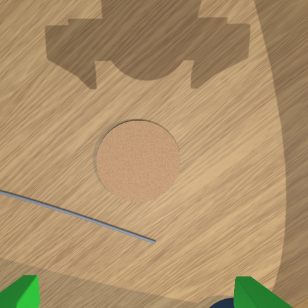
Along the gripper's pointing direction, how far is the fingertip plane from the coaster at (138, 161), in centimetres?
Approximately 21.3 centimetres

